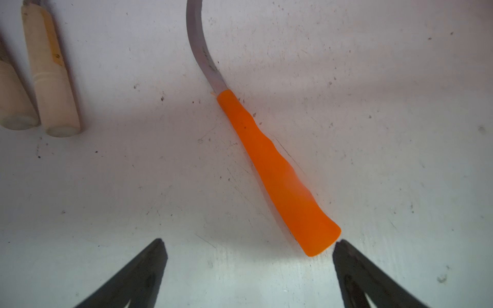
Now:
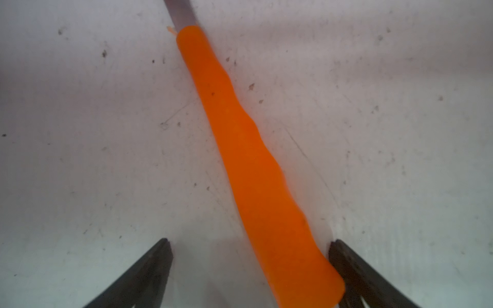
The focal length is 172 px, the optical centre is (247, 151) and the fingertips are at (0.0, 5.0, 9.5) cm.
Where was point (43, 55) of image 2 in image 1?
[123, 101]
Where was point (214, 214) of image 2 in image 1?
[233, 196]
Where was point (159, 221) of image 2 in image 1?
[197, 202]
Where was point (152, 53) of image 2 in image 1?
[192, 97]
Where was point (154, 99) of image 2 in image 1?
[193, 125]
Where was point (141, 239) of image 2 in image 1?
[185, 215]
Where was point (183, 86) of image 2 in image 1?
[212, 116]
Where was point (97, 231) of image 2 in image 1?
[156, 212]
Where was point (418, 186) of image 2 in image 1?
[362, 171]
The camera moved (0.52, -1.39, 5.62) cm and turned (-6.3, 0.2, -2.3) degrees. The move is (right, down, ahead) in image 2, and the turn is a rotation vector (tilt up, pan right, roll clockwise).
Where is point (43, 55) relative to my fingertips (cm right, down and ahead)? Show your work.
Same point in image 1: (123, 101)
Lens distortion: small
Corrected for the turn = (123, 101) rotated by (6.3, -0.2, 2.3) degrees = (120, 74)
Shift in x = 120 - 43 = 77 px
Pixels from centre = 120 - 247 = -127 px
Depth = (focal length * move right - pixels from centre * move ahead) / shift = (172 * 0.52 - (-127) * 5.62) / 77 = (89.44 - (-713.74)) / 77 = 803.18 / 77 = 10.4 cm
Right of the camera: about -12.4 cm
Down from the camera: about -5.4 cm
Offset = (right, down, depth) - fingertips = (-12.4, -5.4, 10.4) - (0.0, 5.0, 9.5) = (-12.4, -10.4, 0.9) cm
If I closed now, would that point be between the fingertips? no
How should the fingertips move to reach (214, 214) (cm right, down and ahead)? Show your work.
Same point in image 1: (233, 196)
Lens distortion: small
Corrected for the turn = (233, 196) rotated by (6.3, -0.2, 2.3) degrees = (231, 176)
Shift in y = 176 - 214 = -38 px
Pixels from centre = 176 - 151 = 25 px
Depth = (focal length * move down - pixels from centre * move ahead) / shift = (172 * (-1.39) - 25 * 5.62) / (-38) = (-239.08 - 140.5) / (-38) = -379.58 / (-38) = 10.0 cm
Right of the camera: about -1.9 cm
Down from the camera: about 3.4 cm
Offset = (right, down, depth) - fingertips = (-1.9, 3.4, 10.0) - (0.0, 5.0, 9.5) = (-1.9, -1.6, 0.5) cm
If I closed now, would that point be between the fingertips? maybe
